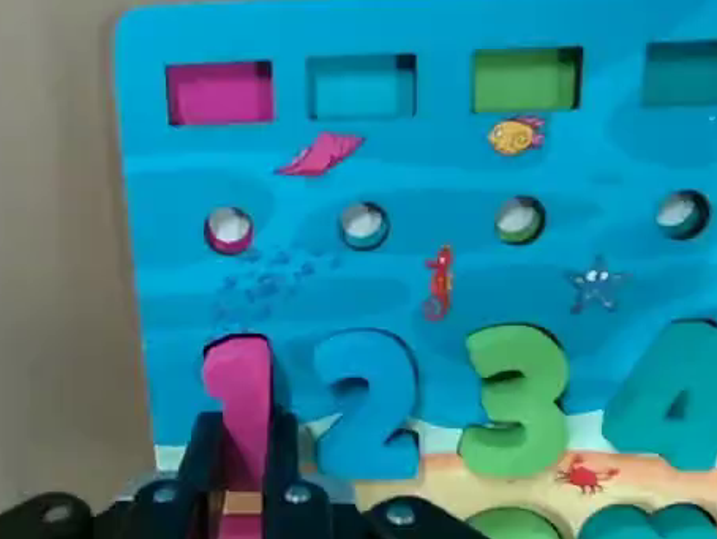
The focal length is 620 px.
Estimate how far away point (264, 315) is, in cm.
15.7
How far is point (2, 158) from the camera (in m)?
0.16
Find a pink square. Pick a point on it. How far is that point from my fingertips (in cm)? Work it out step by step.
Where the fingertips would meet: at (249, 446), depth ≈ 15.6 cm
Pink square: at (232, 92), depth ≈ 14.8 cm
Ahead = object depth − fingertip depth = 14.8 − 15.6 = -0.8 cm
Right of the fingertips ≈ -0.4 cm
Down from the fingertips ≈ -8.8 cm
Distance = √(ahead² + right² + down²) = √((-0.8)² + (-0.4)² + (-8.8)²) = 8.8 cm
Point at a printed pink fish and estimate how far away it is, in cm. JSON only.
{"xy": [330, 147], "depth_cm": 14.8}
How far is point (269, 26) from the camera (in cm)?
14.2
